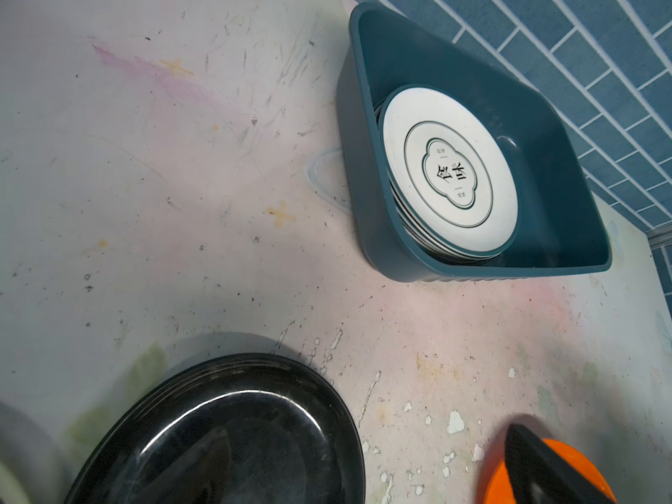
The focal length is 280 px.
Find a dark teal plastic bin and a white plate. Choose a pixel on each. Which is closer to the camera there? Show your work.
Dark teal plastic bin: at (397, 55), depth: about 30.1 cm
White plate: at (467, 216), depth: about 26.9 cm
Compare the depths: 26.9 < 30.1
Answer: white plate
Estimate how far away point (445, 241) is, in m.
0.244
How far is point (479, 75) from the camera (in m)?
0.348
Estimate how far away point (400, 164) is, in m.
0.246
